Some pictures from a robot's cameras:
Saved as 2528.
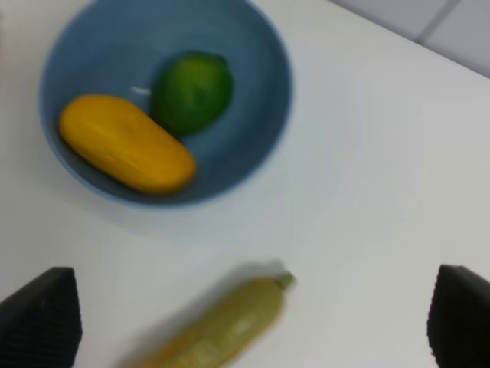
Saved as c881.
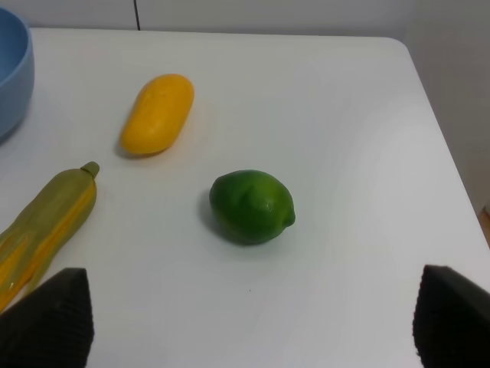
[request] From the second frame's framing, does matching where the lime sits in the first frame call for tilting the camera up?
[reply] no
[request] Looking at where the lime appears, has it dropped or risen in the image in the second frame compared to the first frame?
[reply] dropped
